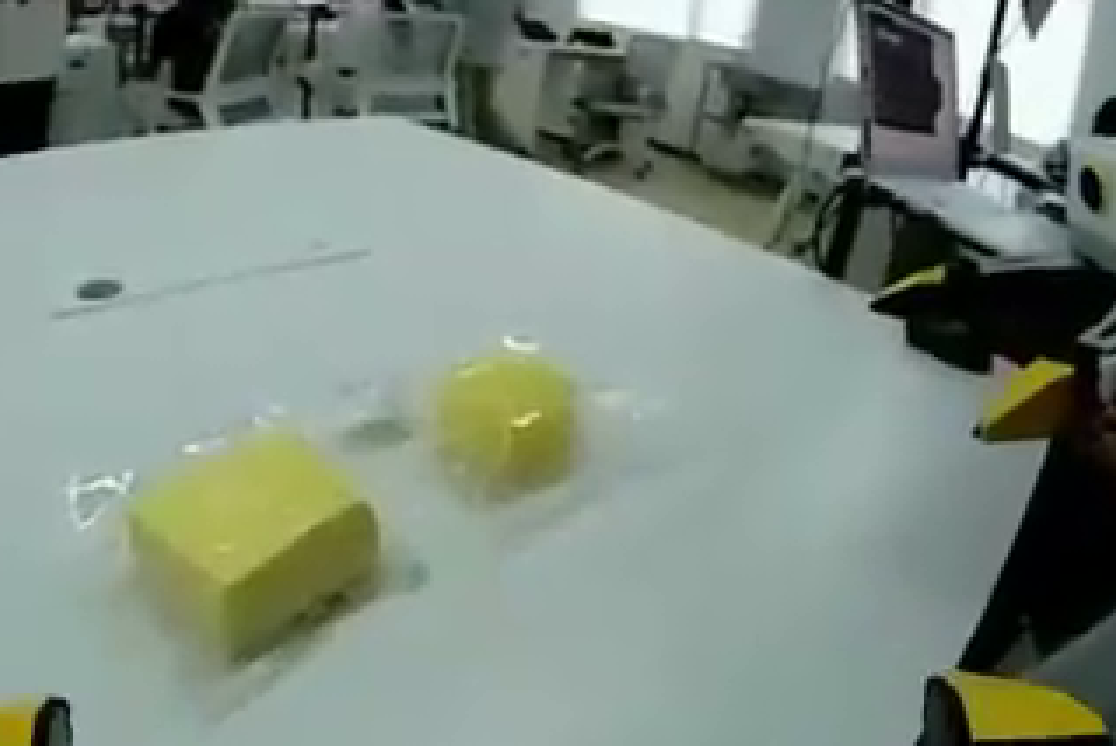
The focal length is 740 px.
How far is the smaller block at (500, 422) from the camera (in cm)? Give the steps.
Real span ≈ 8.1 cm
Edge pixels: (432, 422), (578, 422)
Span in pixels = 578 - 432 = 146 px
Depth = focal length * real span / span in pixels = 740 * 8.1 / 146 = 41.1 cm
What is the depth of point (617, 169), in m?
4.686
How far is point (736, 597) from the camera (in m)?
0.329
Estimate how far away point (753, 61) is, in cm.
461.9
